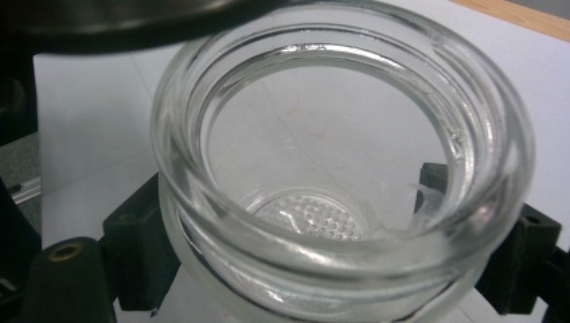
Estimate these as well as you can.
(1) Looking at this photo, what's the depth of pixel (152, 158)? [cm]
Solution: ~24.4 cm.
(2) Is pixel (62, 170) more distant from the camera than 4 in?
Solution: Yes.
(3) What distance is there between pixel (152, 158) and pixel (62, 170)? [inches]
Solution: ~3.0 in.
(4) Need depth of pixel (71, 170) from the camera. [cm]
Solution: ~24.2 cm.
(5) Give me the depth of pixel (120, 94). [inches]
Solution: ~12.0 in.
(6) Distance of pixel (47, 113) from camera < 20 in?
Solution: Yes.
